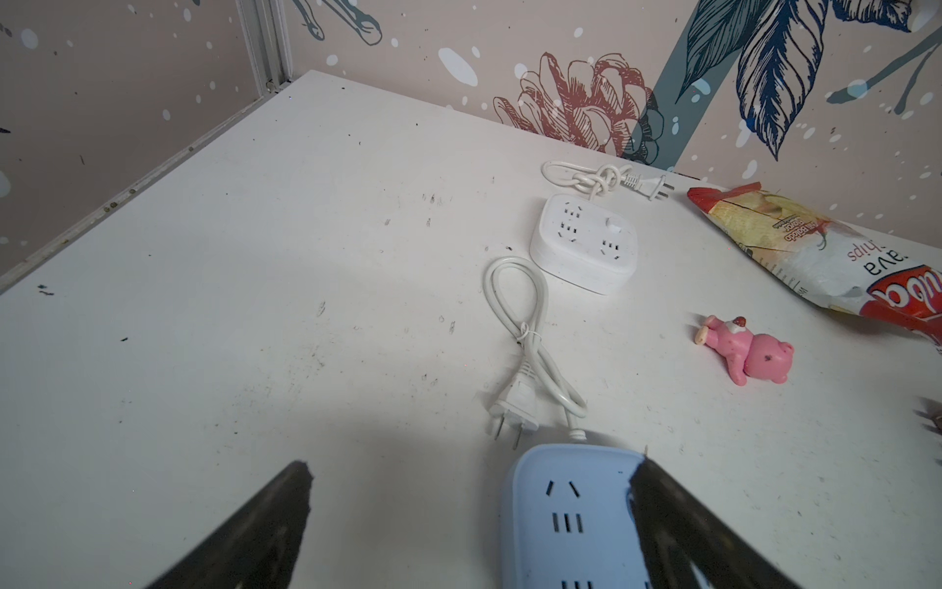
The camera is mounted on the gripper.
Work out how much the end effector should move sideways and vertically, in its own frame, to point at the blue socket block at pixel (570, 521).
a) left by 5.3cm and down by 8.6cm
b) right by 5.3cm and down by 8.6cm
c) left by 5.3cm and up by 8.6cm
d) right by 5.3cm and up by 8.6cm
b) right by 5.3cm and down by 8.6cm
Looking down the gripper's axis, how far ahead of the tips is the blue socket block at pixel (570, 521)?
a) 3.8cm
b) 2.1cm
a) 3.8cm
